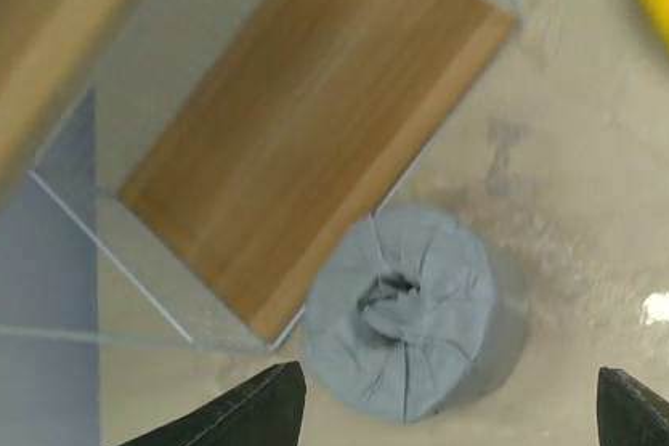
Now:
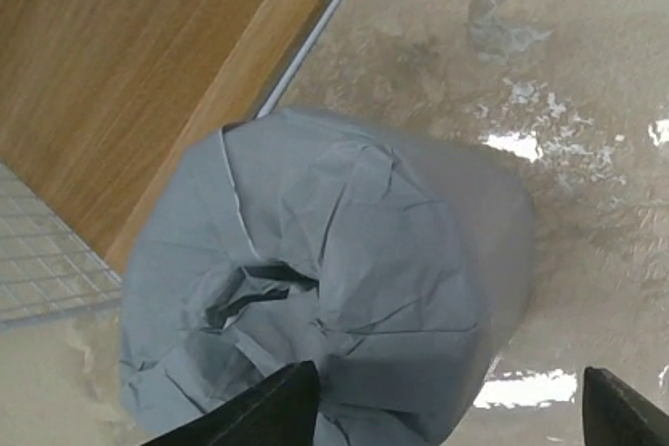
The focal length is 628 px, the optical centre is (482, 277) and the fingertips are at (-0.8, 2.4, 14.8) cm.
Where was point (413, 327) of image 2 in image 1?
[464, 299]
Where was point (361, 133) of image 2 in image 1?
[442, 212]
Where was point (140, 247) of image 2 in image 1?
[321, 273]
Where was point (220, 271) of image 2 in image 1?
[367, 279]
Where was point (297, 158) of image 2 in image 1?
[410, 223]
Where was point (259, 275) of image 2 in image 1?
[385, 282]
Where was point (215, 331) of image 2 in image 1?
[359, 313]
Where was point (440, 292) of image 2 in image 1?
[478, 283]
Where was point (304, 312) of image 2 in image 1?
[408, 298]
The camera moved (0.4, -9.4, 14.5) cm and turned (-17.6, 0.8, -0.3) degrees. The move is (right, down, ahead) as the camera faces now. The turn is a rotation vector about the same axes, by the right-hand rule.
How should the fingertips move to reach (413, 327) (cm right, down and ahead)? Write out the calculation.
Match in image 1: (464, 299)
Lens distortion: small
With the camera's turn undone = (464, 299) rotated by (17.6, -0.8, 0.3) degrees = (455, 102)
Disparity in y = 102 - 327 = -225 px
Pixels from centre = 102 - 277 = -175 px
Depth = (focal length × move down - pixels from centre × move ahead) / disparity = (628 × (-9.4) - (-175) × 14.5) / (-225) = (-5903.2 - (-2537.5)) / (-225) = -3365.7 / (-225) = 15.0 cm
Right of the camera = (x - centre x) × depth / focal length = (413 - 482) × 15.0 / 628 = -1.6 cm
Down from the camera = (y - centre y) × depth / focal length = (327 - 277) × 15.0 / 628 = 1.2 cm
From the fingertips = (right, down, depth) - fingertips = (-1.6, 1.2, 15.0) - (-0.8, 2.4, 14.8) = (-0.8, -1.2, 0.2) cm
Is that point where the fingertips would close? maybe
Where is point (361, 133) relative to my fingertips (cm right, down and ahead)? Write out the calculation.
Match in image 1: (442, 212)
Lens distortion: small
With the camera's turn undone = (442, 212) rotated by (17.6, -0.8, 0.3) degrees = (430, 3)
Disparity in y = 3 - 133 = -130 px
Pixels from centre = 3 - 277 = -274 px
Depth = (focal length × move down - pixels from centre × move ahead) / disparity = (628 × (-9.4) - (-274) × 14.5) / (-130) = (-5903.2 - (-3973)) / (-130) = -1930.2 / (-130) = 14.8 cm
Right of the camera = (x - centre x) × depth / focal length = (361 - 482) × 14.8 / 628 = -2.9 cm
Down from the camera = (y - centre y) × depth / focal length = (133 - 277) × 14.8 / 628 = -3.4 cm
From the fingertips = (right, down, depth) - fingertips = (-2.9, -3.4, 14.8) - (-0.8, 2.4, 14.8) = (-2.1, -5.8, 0.0) cm
Is that point where the fingertips would close? no
